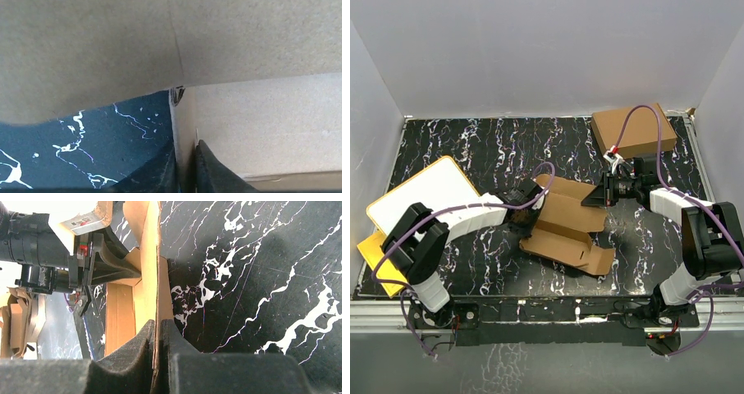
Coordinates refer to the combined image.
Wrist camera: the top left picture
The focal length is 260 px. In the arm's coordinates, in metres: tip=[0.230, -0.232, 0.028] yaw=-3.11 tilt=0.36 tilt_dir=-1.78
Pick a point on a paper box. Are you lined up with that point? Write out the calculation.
Paper box: at (281, 115)
Where the gripper would land: (186, 143)
Gap right in the image ≈ 0.054 m
Gap up in the image ≈ 0.014 m
Image right, in the arm's axes = (cos(yaw), sin(yaw)) = (cos(-3.11), sin(-3.11)) = (-1.000, -0.032)
Image up, in the arm's axes = (-sin(yaw), cos(yaw)) = (0.032, -1.000)
Move = gap right × image right + gap up × image up = 0.054 × (-1.000, -0.032) + 0.014 × (0.032, -1.000) = (-0.054, -0.016) m
Goal = tip + move = (0.230, -0.232) + (-0.054, -0.016) = (0.176, -0.248) m
Length of the move = √((-0.054)² + (-0.016)²) = 0.056 m
Lined up (within 0.02 m)? 0.056 ≥ 0.02, so no
